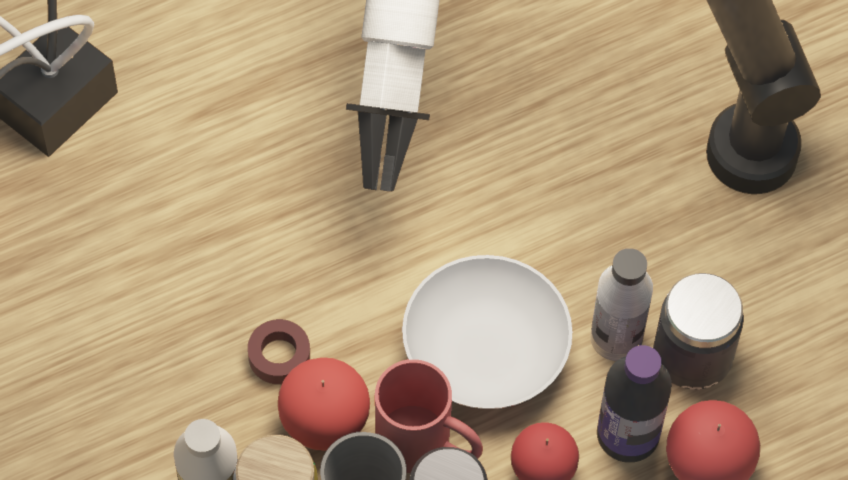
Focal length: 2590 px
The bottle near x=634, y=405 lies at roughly 2.21 m from the camera.
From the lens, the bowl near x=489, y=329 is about 2.36 m away.
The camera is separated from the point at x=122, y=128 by 2.46 m.
